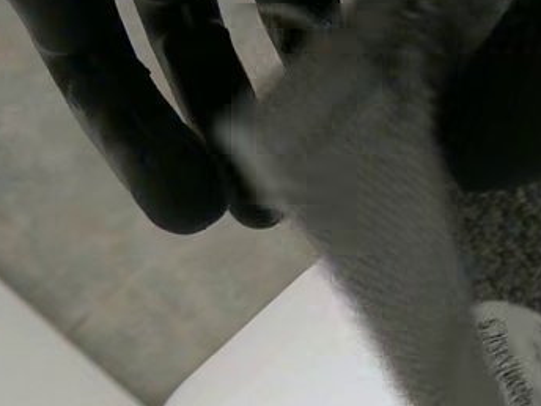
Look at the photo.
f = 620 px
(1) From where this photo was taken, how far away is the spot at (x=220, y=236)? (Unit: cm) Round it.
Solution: 75 cm
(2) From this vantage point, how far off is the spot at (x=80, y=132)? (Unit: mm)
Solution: 720 mm
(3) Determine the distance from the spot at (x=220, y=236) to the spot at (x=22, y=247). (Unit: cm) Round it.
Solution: 22 cm
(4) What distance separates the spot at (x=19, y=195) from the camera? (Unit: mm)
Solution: 721 mm
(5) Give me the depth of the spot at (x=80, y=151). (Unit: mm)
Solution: 722 mm
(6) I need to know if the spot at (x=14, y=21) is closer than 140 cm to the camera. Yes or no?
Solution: yes
